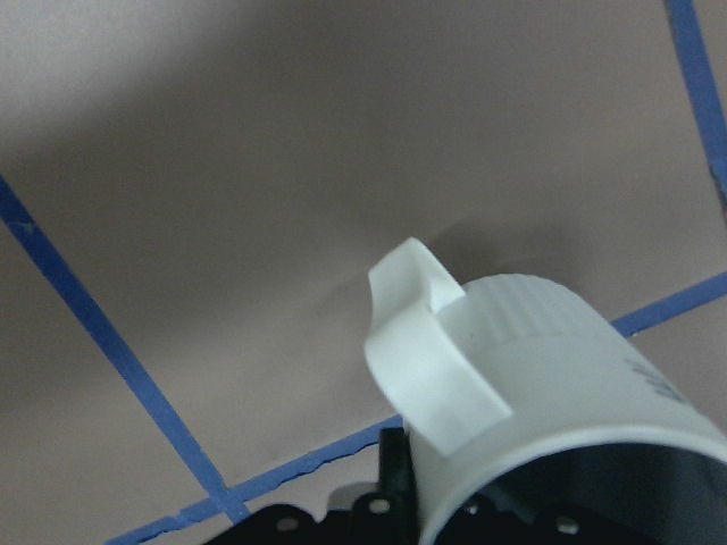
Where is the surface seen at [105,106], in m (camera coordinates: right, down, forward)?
(-0.090, -0.058, 0.181)

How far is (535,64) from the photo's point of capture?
0.600ft

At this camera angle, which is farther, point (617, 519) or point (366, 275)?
point (366, 275)

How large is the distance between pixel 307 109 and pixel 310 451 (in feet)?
0.465

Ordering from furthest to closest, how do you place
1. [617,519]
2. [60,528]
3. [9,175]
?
[60,528], [9,175], [617,519]

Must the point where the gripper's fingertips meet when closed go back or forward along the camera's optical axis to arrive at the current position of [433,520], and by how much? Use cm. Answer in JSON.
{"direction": "back", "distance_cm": 5.2}

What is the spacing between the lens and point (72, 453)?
8.82 inches

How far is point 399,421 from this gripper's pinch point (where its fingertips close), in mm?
66

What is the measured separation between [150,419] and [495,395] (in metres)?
0.164

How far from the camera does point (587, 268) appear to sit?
208mm

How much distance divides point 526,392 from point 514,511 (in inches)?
1.16

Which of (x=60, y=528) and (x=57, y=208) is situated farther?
(x=60, y=528)

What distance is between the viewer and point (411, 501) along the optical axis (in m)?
0.120

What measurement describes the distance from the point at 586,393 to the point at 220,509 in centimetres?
18.6

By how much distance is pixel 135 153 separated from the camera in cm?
18.6

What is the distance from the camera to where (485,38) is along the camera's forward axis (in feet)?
0.589

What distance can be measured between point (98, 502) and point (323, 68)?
8.16 inches

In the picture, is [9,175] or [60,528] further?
[60,528]

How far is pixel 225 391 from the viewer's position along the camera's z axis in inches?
8.57

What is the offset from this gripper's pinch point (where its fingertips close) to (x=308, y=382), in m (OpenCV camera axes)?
(-0.036, -0.013, 0.058)

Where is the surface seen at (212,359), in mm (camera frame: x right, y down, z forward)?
(-62, 34, 213)

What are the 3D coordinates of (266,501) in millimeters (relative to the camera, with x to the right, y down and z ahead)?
(-45, 102, 236)

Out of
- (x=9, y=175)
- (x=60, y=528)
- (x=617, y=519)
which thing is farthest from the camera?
(x=60, y=528)

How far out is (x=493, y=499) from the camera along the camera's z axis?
0.147 meters

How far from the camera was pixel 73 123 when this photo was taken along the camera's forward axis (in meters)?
0.182

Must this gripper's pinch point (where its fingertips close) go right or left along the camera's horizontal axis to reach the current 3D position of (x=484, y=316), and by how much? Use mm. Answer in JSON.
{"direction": "right", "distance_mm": 22}
